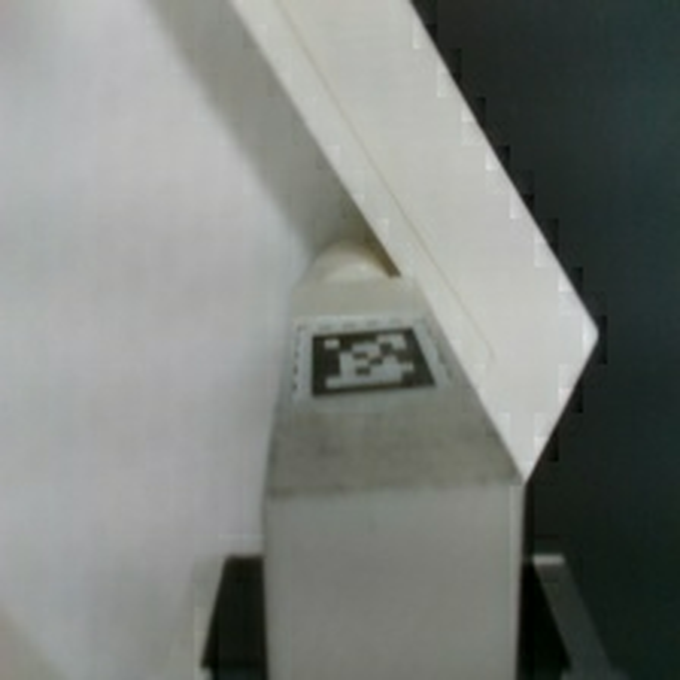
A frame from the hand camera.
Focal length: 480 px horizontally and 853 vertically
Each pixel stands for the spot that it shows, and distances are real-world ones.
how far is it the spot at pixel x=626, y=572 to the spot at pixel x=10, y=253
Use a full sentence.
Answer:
The spot at pixel x=626, y=572 and the spot at pixel x=10, y=253 are 20.3 cm apart.
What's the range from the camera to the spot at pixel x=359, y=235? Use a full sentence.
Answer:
The camera is separated from the spot at pixel x=359, y=235 by 14.0 cm.
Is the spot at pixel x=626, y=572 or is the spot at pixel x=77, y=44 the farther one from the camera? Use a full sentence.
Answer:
Comparing how far the spot at pixel x=626, y=572 and the spot at pixel x=77, y=44 are from the camera, the farther is the spot at pixel x=626, y=572.
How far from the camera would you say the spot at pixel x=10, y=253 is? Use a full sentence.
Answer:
Measured from the camera, the spot at pixel x=10, y=253 is 13.4 cm away.
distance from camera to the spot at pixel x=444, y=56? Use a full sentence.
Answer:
The spot at pixel x=444, y=56 appears at a camera distance of 14.1 cm.
